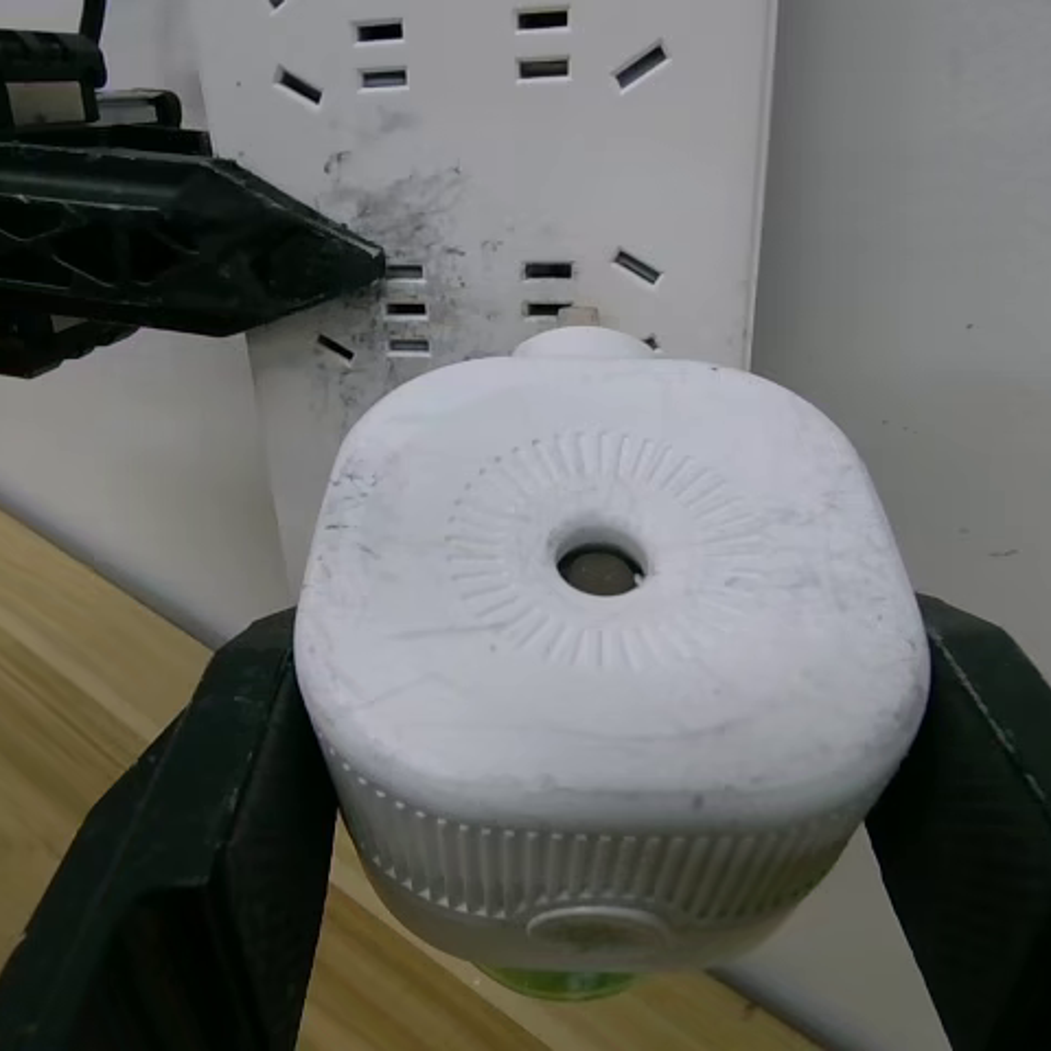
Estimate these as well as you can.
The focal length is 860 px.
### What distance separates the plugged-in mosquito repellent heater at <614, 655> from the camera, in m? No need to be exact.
0.07 meters.

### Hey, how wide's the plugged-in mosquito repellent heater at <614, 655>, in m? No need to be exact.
0.05 meters.

